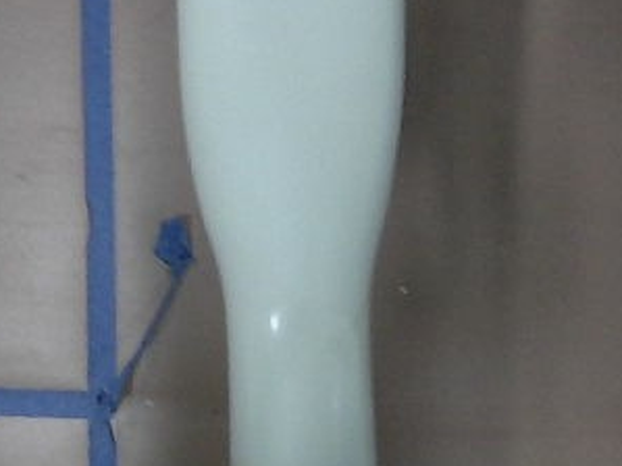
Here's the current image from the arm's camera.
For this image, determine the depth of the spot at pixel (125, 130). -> 0.318 m
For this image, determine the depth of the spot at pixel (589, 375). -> 0.331 m
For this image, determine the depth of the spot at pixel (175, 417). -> 0.333 m
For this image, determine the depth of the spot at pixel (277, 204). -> 0.143 m
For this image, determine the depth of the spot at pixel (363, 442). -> 0.147 m
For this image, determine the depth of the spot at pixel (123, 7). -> 0.312 m
